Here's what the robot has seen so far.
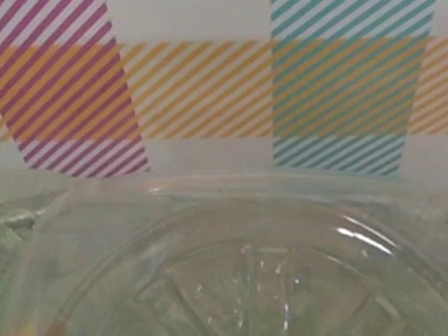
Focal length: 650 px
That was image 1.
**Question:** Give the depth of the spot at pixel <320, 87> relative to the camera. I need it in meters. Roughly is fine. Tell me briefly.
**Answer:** About 0.39 m from the camera.

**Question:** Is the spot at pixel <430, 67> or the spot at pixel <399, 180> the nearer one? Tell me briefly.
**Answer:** The spot at pixel <430, 67> is closest.

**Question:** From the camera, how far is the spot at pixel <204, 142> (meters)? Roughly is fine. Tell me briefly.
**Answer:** Maybe 0.43 m.

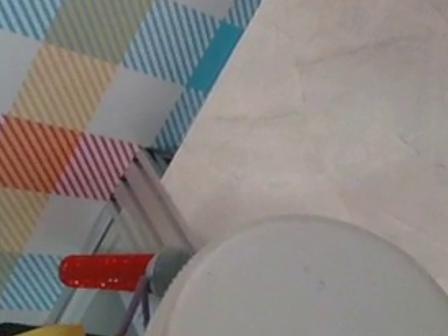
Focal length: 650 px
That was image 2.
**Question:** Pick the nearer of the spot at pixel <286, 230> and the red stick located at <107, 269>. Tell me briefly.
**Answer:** It's the spot at pixel <286, 230>.

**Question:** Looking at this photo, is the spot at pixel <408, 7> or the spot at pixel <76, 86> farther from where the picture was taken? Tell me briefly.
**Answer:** The spot at pixel <76, 86> is further away.

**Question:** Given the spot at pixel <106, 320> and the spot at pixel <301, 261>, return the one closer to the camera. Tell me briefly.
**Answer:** The spot at pixel <301, 261> sits closer.

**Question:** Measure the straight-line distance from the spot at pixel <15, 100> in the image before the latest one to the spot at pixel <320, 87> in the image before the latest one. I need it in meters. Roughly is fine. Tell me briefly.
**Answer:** Close to 0.19 m.

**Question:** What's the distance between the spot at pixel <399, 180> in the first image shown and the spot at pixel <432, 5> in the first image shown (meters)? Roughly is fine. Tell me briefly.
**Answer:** Best guess: 0.15 m.

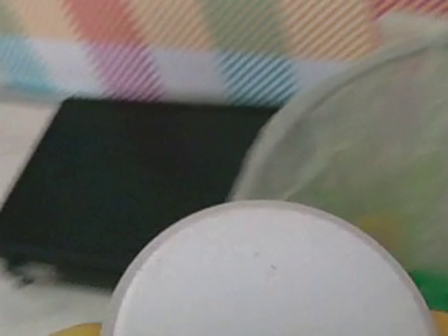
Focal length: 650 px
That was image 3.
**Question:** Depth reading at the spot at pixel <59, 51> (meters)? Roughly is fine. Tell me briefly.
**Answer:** The spot at pixel <59, 51> sits about 0.80 m away.

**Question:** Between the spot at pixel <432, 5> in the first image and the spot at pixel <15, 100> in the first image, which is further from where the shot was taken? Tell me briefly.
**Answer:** The spot at pixel <15, 100> in the first image is further away.

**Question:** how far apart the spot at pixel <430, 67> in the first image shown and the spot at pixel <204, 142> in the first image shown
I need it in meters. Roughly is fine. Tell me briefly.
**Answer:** Around 0.15 m, point to point.

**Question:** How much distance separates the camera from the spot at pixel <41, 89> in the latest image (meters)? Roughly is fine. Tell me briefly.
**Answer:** It's 0.88 m away.

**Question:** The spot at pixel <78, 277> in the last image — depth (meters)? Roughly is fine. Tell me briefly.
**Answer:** Estimated at 0.60 m.

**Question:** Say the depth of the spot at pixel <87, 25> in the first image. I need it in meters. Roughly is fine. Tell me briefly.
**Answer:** 0.35 m, roughly.

